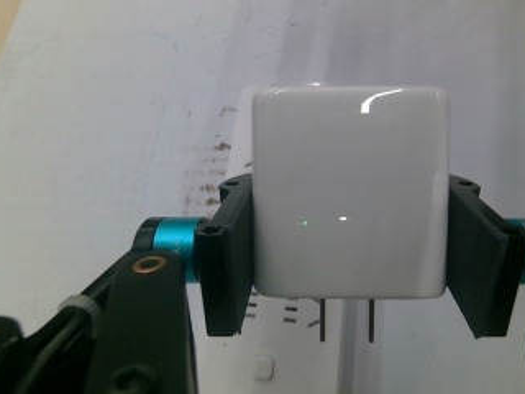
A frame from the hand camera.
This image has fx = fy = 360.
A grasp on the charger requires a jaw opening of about 4.8cm.
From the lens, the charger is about 8.7cm away.
